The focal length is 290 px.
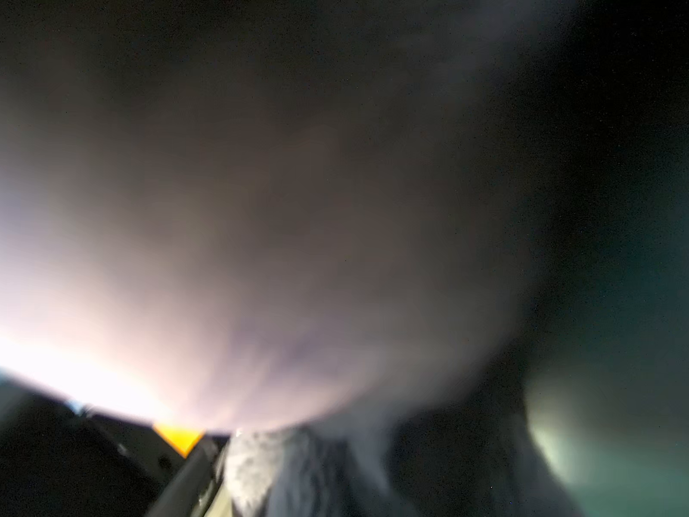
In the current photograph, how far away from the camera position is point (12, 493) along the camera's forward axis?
0.096 m

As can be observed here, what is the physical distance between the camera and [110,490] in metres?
0.120

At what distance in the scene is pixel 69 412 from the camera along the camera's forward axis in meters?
0.119

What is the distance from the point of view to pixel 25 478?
0.100 meters
